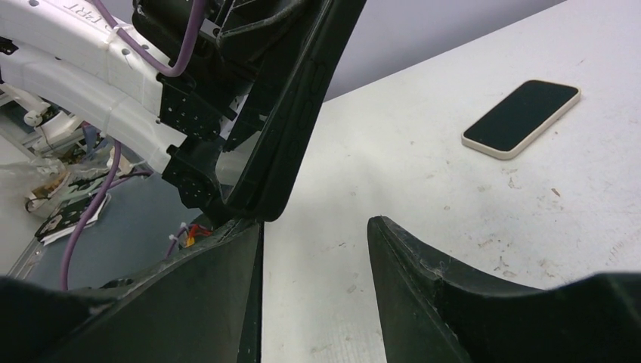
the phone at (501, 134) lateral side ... Right
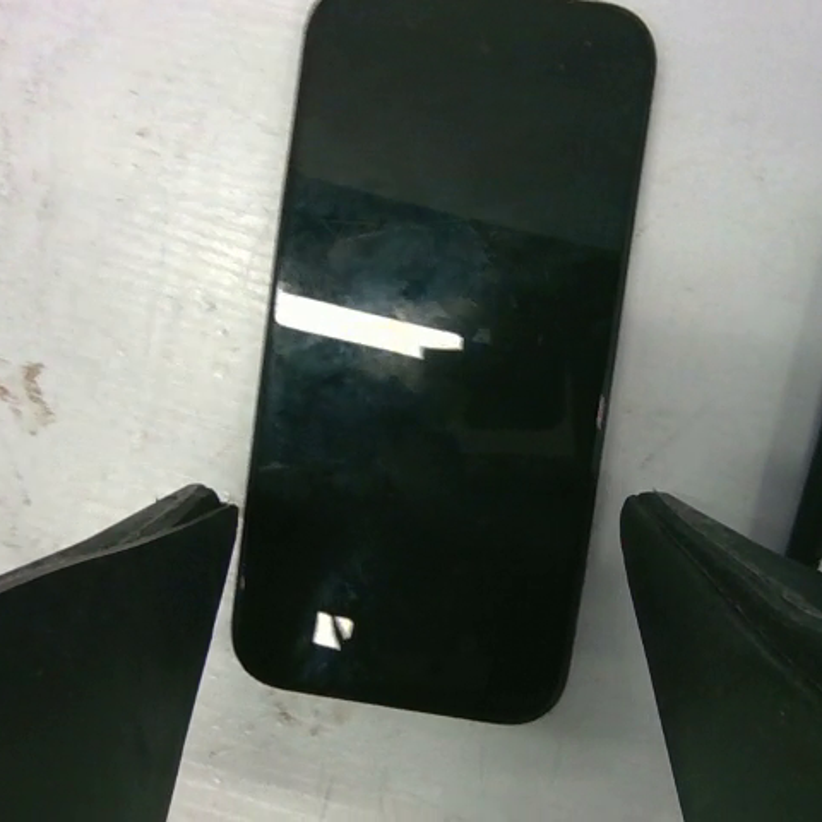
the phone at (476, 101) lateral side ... Right
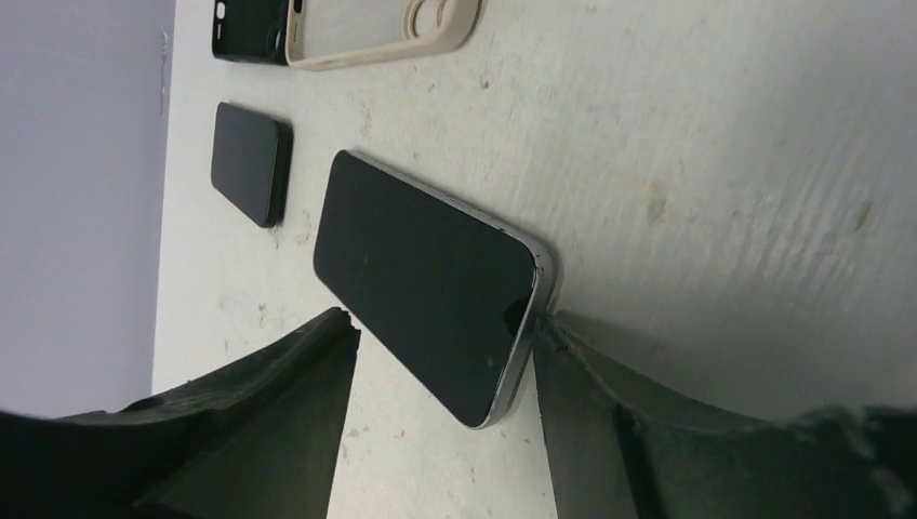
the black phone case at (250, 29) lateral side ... Left
